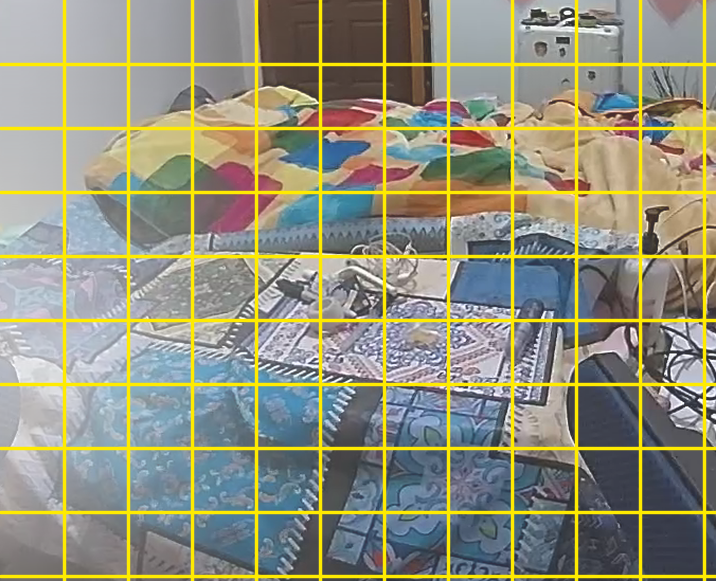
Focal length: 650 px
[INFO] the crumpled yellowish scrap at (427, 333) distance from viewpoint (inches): 27
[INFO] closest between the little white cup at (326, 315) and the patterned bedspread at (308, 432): patterned bedspread
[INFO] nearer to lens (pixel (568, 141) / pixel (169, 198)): pixel (169, 198)
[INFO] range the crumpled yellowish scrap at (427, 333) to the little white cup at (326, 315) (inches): 4
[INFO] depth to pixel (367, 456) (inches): 23
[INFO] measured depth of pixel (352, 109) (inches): 57
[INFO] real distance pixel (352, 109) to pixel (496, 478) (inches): 43
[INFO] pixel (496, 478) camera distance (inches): 21
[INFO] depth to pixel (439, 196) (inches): 37
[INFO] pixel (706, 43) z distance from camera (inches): 86
